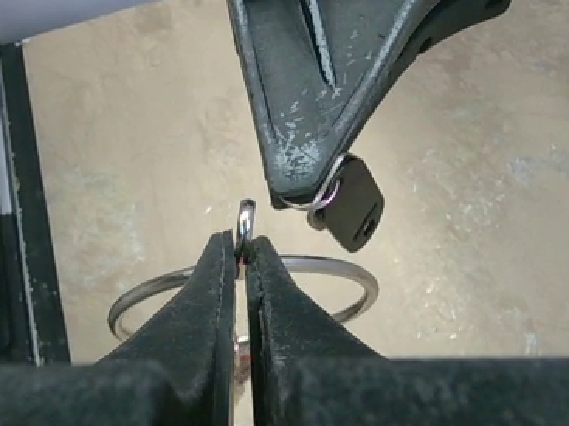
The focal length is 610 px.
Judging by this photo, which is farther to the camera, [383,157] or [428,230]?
[383,157]

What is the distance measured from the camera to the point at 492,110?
590 millimetres

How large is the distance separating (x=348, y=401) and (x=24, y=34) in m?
0.775

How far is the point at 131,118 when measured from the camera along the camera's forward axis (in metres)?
0.601

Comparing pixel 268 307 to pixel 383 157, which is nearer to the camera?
pixel 268 307

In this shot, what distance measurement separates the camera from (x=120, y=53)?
644 millimetres

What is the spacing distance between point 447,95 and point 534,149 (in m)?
0.095

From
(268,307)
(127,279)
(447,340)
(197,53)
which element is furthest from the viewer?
(197,53)

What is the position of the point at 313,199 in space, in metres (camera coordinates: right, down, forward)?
(0.008, -0.004, 0.171)

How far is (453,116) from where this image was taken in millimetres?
587

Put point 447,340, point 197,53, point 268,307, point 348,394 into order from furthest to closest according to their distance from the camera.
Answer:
point 197,53, point 447,340, point 268,307, point 348,394

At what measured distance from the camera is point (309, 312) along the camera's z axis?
0.095m

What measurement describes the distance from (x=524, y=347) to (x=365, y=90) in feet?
1.226

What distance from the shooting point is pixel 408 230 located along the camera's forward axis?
0.532 m

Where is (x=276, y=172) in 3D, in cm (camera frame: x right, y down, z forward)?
(-0.2, -1.1, 16.7)

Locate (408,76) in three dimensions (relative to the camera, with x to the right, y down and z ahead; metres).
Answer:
(0.124, -0.137, 0.612)

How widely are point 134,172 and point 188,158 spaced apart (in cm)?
5.3

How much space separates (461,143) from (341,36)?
1.370ft

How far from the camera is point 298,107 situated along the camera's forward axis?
0.569 ft

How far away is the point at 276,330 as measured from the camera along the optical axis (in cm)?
8.6

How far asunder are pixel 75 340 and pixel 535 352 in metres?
0.363

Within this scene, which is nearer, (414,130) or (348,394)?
(348,394)

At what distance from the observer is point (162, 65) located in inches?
24.89
